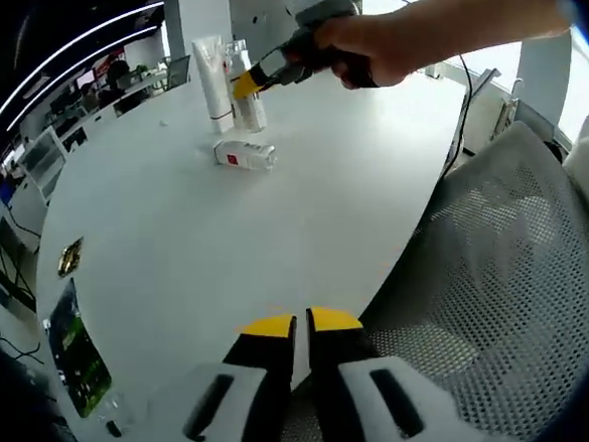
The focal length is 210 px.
Q1. Give me the range from the camera to the point at <301, 94>. Answer in centimeters.
A1. 47.1

Q2. Where along the depth axis is the point at <149, 348>, counting from the camera? Answer in centimeters.
A2. 12.8

Q3. checking depth order, the point at <138, 206> or the point at <276, 237> nearer the camera?
A3. point at <276, 237>

